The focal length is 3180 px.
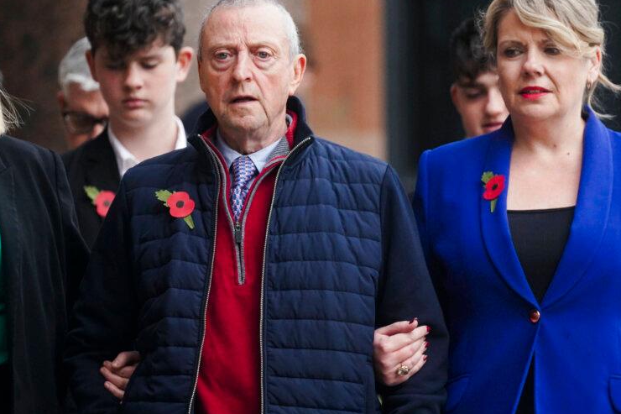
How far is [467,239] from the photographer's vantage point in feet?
27.0

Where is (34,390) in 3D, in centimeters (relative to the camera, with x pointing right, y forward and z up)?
(-72, 836, -48)

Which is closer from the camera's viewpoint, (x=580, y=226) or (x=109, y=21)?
(x=580, y=226)

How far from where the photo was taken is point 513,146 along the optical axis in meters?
8.46

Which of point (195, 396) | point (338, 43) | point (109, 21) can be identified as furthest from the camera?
point (338, 43)

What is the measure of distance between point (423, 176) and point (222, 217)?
81 cm

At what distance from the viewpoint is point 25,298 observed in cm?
833

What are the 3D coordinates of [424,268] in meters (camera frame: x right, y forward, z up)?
(0.29, 8.12, -0.16)

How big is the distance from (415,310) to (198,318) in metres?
0.58

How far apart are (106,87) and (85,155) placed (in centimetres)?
23

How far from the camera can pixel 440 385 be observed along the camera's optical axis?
8106 mm

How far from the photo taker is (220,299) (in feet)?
25.9

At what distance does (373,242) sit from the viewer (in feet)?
26.4

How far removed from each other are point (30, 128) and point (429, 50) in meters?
3.44

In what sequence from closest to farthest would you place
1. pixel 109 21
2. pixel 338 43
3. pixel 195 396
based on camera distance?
1. pixel 195 396
2. pixel 109 21
3. pixel 338 43

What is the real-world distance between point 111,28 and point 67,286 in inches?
59.8

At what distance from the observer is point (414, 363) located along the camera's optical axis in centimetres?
796

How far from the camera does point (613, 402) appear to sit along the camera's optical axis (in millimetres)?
7906

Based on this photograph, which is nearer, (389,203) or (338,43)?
(389,203)

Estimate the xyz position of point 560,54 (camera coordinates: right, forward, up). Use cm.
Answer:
(64, 817, 39)

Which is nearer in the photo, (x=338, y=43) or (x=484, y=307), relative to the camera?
(x=484, y=307)

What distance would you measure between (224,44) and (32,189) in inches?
31.1

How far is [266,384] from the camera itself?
7.68 m
